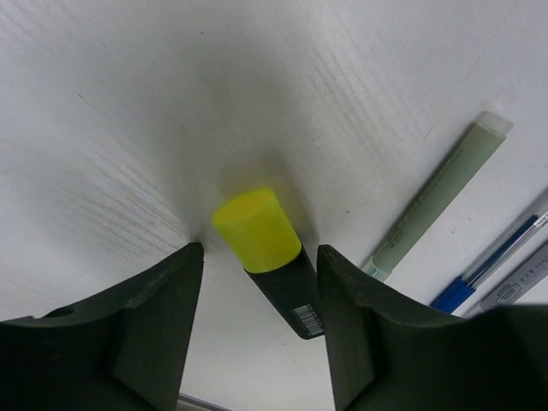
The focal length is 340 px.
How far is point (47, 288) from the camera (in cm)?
14.9
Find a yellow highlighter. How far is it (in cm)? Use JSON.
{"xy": [252, 222], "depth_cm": 12.0}
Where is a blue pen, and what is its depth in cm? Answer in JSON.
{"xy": [532, 220], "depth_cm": 15.8}
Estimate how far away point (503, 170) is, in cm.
14.1
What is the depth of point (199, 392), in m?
0.235
